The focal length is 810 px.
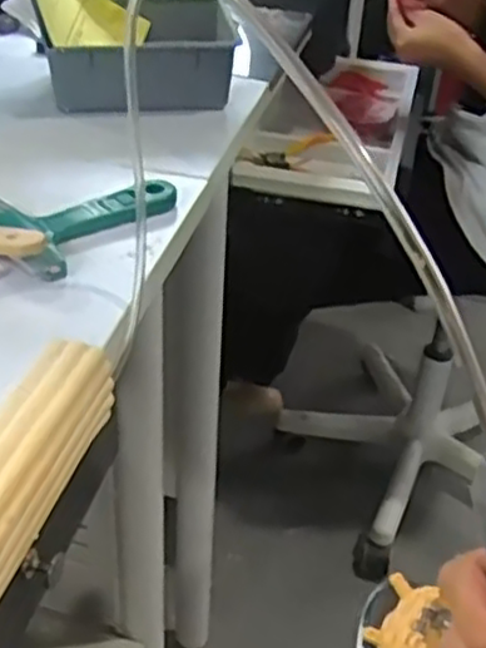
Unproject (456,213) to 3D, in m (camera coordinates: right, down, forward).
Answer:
(0.267, -0.139, 1.040)

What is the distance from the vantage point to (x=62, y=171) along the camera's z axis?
637 millimetres

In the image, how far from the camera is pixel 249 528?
132.3 cm

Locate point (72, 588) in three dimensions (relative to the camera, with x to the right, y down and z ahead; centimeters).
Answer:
(-18.2, 28.1, 86.2)

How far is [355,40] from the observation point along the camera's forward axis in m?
1.77

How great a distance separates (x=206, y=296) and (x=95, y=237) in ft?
0.94

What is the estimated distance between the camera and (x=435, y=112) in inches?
47.08

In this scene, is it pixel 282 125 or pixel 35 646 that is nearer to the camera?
pixel 35 646

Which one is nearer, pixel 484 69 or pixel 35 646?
pixel 35 646

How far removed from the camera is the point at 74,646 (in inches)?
32.49

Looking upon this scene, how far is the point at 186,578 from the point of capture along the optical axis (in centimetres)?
112.4

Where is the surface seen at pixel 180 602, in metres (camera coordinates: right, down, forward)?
(-0.087, 0.389, 1.143)

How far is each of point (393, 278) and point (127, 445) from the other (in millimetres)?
493

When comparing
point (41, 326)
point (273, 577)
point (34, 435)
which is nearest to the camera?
point (34, 435)

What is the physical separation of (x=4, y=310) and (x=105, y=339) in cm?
6.8

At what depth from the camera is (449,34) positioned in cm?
97.6

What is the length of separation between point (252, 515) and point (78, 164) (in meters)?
0.90

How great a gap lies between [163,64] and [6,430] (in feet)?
1.30

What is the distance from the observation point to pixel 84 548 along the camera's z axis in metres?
0.82

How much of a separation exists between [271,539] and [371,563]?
0.16 meters

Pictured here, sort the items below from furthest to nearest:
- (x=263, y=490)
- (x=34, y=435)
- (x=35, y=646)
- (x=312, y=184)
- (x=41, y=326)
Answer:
1. (x=263, y=490)
2. (x=312, y=184)
3. (x=35, y=646)
4. (x=41, y=326)
5. (x=34, y=435)

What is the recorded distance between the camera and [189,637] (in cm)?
116.2
